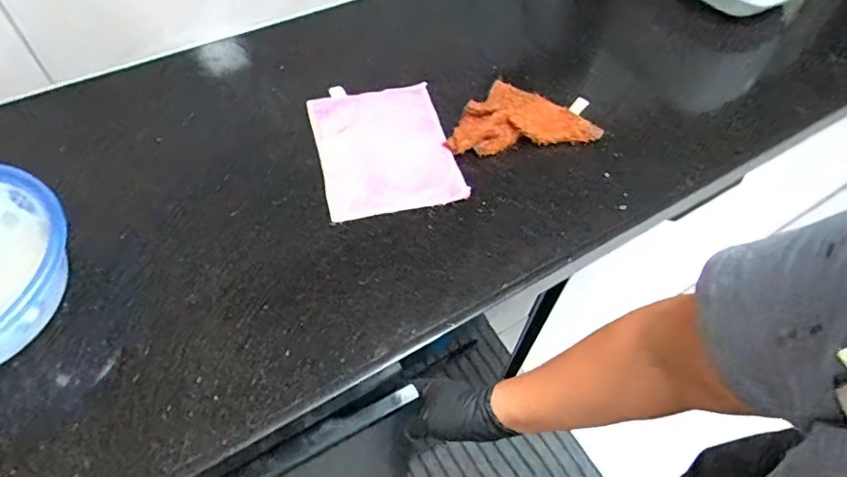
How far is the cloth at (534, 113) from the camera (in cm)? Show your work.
Opposite edges: (447, 148), (601, 128)
Actual size ≈ 21.5 cm
Apparent size = √((601 - 447)² + (148 - 128)²) = 155 px
Focal length ≈ 530 px
Depth = focal length · actual size / apparent size = 530 · 21.5 / 155 = 73.5 cm
